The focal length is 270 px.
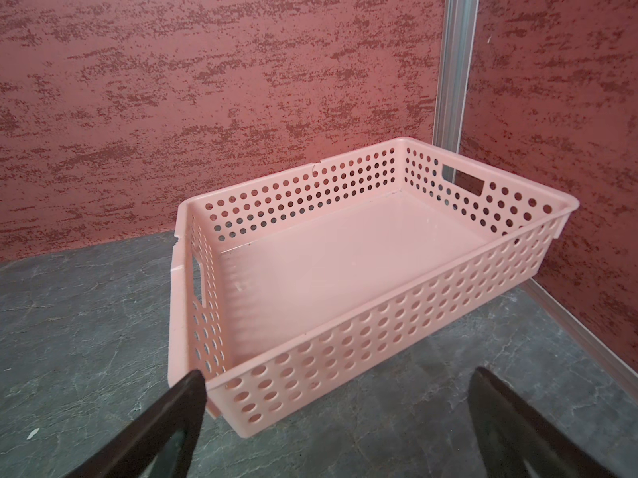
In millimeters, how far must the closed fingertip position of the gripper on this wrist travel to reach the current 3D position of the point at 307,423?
132

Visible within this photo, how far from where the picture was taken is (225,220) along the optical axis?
362 millimetres

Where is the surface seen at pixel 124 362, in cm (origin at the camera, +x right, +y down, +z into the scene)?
(-18.5, 11.0, 27.0)

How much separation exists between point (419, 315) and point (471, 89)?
0.352m

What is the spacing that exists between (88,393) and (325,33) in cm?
46.1

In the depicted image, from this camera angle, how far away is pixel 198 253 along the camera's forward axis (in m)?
0.289

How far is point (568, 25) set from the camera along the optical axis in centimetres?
23.7

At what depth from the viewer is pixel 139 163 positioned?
425mm

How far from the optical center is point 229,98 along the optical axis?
0.391 metres

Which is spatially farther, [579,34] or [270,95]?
[270,95]

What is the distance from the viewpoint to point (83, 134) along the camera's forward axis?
1.298 feet

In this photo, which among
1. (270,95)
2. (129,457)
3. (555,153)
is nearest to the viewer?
(129,457)

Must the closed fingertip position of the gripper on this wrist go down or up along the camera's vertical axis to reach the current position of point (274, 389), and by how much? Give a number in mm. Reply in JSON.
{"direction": "down", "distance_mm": 42}

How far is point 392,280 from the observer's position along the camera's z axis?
0.956 ft

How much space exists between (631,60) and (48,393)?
0.557 meters

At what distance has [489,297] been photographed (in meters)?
0.247

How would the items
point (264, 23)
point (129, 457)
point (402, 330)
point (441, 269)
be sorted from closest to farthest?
point (129, 457), point (441, 269), point (402, 330), point (264, 23)

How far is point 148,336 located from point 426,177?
0.391 meters

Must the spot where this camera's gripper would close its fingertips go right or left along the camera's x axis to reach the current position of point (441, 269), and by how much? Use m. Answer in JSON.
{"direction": "right", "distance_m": 0.084}

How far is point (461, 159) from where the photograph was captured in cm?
32.1

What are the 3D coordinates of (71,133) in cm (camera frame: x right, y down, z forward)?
(-34.6, -14.0, 39.3)

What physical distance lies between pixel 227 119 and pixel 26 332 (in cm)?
33.8

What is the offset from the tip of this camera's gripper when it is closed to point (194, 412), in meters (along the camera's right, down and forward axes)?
(-0.045, 0.006, -0.003)

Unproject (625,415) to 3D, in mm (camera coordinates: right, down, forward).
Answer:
(207, 112, 172)

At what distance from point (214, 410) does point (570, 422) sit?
23.3cm

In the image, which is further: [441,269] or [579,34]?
[579,34]
